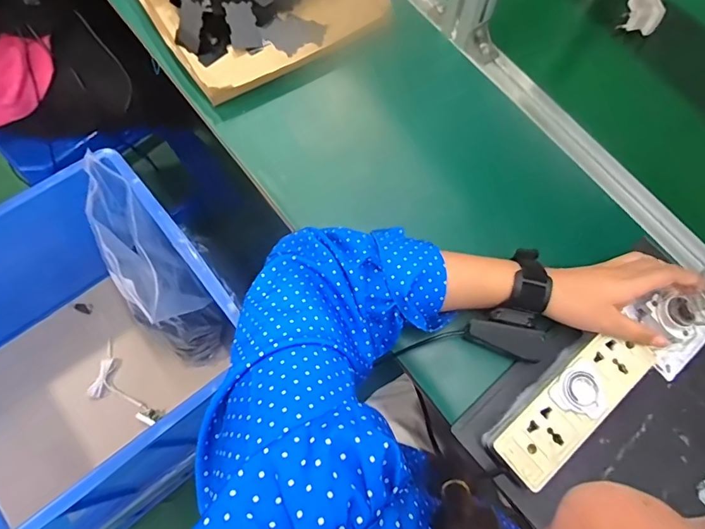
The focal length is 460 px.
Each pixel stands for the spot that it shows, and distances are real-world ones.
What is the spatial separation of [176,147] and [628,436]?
99.4 cm

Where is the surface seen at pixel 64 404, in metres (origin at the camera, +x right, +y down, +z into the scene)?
(-0.528, 0.256, 0.884)

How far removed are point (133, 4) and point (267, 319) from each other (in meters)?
0.466

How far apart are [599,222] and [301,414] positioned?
408 millimetres

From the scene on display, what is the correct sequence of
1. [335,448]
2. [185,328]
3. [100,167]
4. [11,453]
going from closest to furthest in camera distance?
[335,448], [100,167], [185,328], [11,453]

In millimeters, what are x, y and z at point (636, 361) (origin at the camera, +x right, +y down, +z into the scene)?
(260, 89, 404)

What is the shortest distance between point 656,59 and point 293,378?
62.1 cm

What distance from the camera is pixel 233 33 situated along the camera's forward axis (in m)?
0.547

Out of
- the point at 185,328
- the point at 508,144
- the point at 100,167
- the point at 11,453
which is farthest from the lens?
the point at 11,453

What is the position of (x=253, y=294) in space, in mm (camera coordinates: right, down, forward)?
(-79, 24, 379)

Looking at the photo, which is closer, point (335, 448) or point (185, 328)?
point (335, 448)

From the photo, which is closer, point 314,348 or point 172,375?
point 314,348

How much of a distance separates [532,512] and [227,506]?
0.296 metres

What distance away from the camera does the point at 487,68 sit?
21.43 inches

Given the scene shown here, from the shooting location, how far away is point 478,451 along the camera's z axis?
0.408 m

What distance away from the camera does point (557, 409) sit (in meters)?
0.391

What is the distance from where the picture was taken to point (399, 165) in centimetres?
56.4

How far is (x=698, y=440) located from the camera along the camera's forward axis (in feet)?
1.337

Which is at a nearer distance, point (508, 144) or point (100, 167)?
point (508, 144)

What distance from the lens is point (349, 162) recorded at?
552mm

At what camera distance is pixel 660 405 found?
1.372 ft

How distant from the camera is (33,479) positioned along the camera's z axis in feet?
2.941

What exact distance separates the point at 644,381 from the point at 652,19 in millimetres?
447
